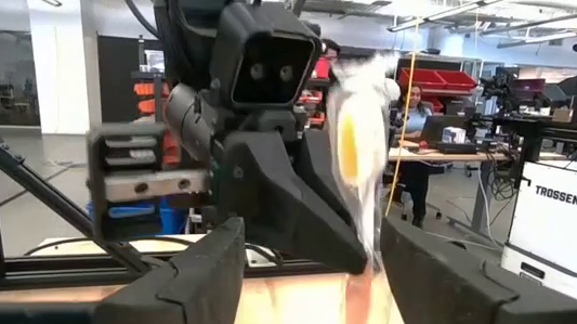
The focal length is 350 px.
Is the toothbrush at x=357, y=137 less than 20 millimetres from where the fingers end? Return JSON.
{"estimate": false}
